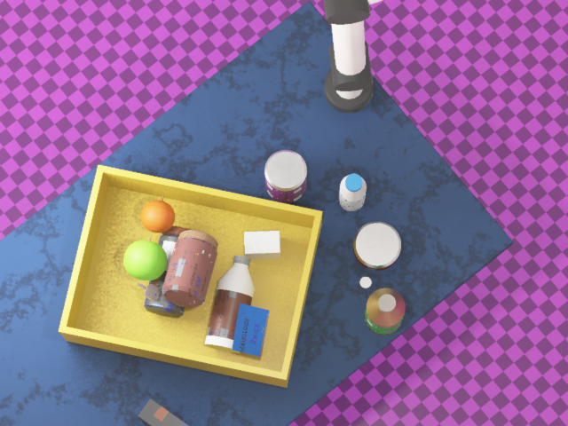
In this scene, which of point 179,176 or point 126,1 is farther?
point 126,1

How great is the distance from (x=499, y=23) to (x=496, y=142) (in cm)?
26.9

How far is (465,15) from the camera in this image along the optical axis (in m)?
4.364

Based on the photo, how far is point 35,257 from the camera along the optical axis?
139.99 inches

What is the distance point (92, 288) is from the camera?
11.616 ft

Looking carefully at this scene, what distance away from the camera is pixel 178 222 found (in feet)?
11.692

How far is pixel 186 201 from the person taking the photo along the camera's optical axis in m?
3.557

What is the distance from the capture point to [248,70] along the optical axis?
11.883ft

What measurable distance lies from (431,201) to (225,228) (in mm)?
373

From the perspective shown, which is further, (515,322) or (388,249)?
(515,322)

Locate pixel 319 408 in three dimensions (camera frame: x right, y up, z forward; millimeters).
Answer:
(74, -414, 4194)

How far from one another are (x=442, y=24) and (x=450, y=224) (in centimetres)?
91.0

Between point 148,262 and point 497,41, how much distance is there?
125.6 cm

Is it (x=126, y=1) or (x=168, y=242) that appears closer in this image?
(x=168, y=242)

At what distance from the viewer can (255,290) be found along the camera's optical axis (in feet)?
11.607

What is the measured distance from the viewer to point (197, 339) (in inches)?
138.62

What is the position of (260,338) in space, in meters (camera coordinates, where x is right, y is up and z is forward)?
(-0.041, -0.218, 3.440)
